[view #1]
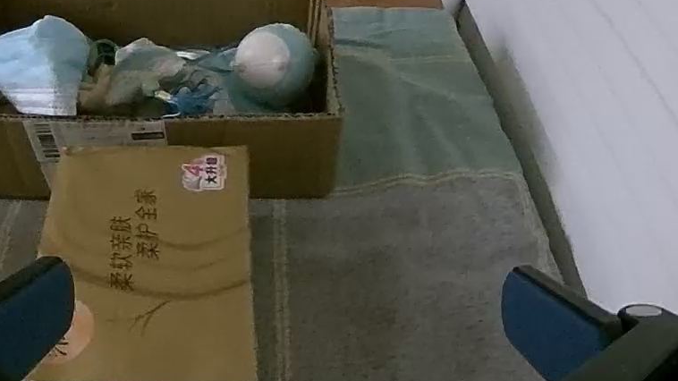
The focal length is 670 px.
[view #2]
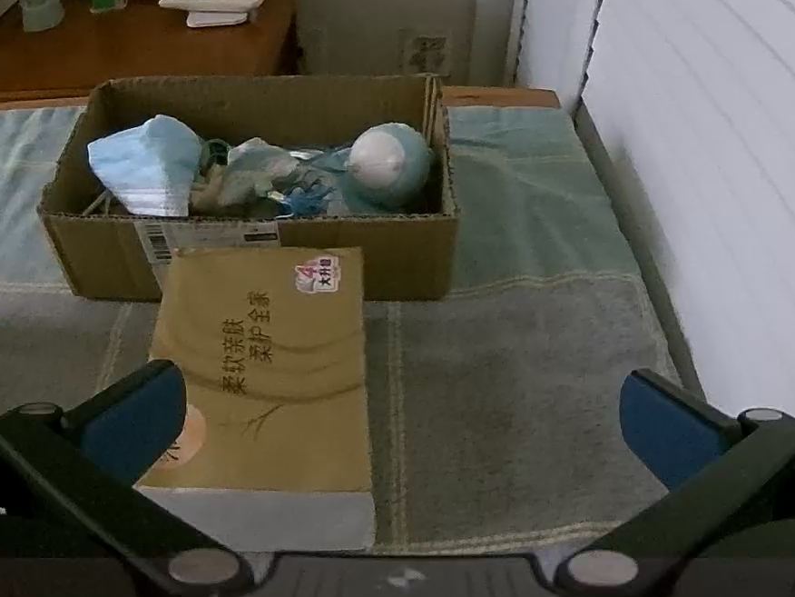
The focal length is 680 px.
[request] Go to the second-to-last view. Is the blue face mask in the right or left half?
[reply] Left
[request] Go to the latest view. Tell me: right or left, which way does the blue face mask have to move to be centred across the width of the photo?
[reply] Right
